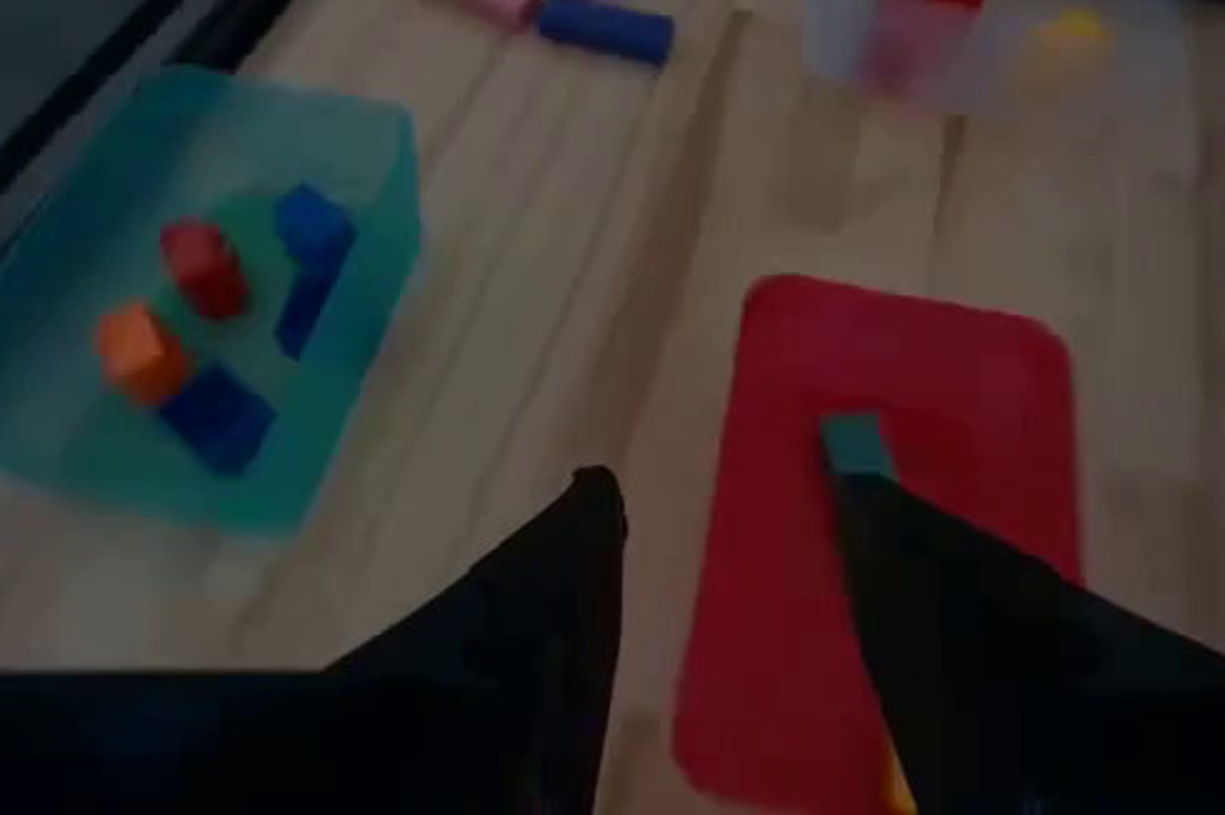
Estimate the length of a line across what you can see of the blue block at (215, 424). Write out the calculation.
Physical size ≈ 3.0 cm
Opposite edges: (194, 447), (250, 390)
Size in pixels = √((250 - 194)² + (447 - 390)²) = 80 px
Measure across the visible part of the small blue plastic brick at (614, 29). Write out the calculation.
Physical size ≈ 7.8 cm
Opposite edges: (538, 12), (670, 42)
Size in pixels = √((670 - 538)² + (42 - 12)²) = 135 px
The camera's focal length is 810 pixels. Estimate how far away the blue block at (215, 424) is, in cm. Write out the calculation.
Distance = focal length · physical size / size in pixels = 810 · 3.0 / 80 = 30.4 cm
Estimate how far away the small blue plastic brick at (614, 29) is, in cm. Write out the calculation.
Distance = focal length · physical size / size in pixels = 810 · 7.8 / 135 = 46.8 cm
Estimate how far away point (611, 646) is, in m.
0.095
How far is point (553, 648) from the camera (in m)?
0.063
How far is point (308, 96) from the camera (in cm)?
34.6
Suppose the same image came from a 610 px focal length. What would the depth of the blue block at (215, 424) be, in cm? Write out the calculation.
Distance = focal length · physical size / size in pixels = 610 · 3.0 / 80 = 22.9 cm
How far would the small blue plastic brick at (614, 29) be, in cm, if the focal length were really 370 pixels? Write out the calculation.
Distance = focal length · physical size / size in pixels = 370 · 7.8 / 135 = 21.4 cm
